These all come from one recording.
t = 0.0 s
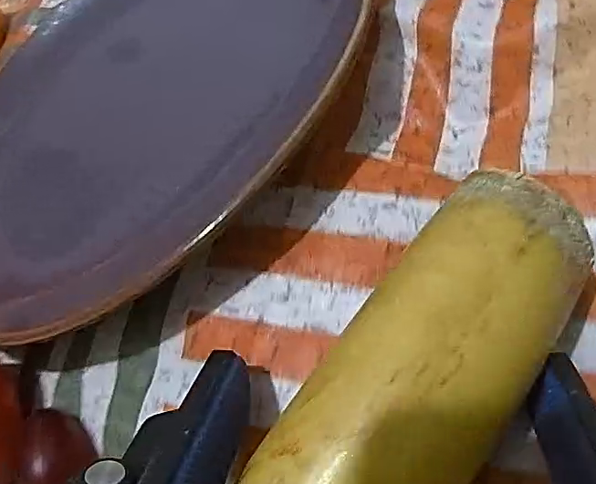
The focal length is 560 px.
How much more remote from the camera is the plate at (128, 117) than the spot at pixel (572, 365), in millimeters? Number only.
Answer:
93
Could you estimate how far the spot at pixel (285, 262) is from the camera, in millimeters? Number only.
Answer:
137
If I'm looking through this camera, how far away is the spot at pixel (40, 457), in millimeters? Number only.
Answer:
128
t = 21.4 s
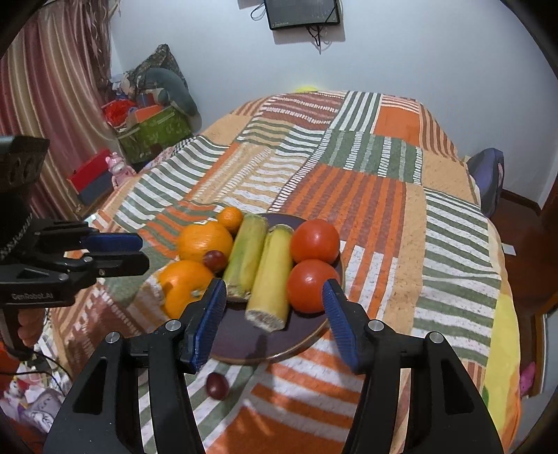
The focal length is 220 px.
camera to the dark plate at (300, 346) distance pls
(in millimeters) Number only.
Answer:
156
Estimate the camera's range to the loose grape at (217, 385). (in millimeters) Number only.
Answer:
144
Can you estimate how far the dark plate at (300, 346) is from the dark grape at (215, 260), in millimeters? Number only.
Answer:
111
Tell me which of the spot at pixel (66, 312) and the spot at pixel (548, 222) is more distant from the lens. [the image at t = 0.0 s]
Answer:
spot at pixel (66, 312)
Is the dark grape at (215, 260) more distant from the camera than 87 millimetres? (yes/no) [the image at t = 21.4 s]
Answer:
Yes
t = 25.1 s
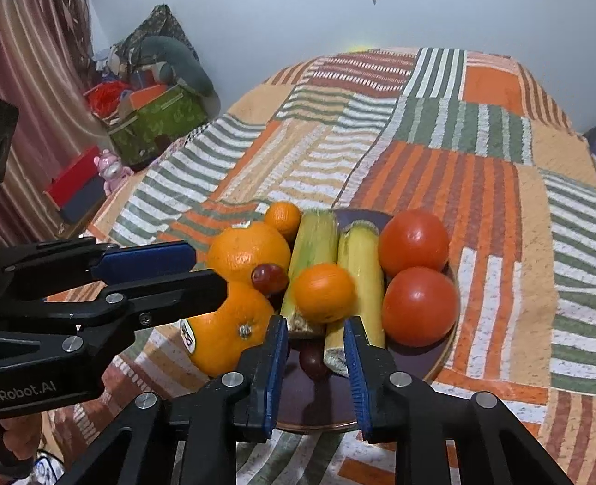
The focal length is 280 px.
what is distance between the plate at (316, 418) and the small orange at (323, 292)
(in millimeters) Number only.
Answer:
71
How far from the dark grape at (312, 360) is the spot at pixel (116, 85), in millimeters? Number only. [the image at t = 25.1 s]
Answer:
1836
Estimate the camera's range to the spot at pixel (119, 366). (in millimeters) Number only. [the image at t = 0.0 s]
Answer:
143
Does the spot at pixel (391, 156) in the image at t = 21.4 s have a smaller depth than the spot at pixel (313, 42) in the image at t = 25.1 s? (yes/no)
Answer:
Yes
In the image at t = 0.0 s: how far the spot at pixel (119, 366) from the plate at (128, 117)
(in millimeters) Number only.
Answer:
90
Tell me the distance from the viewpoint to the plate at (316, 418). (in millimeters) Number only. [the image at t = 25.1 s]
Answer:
137
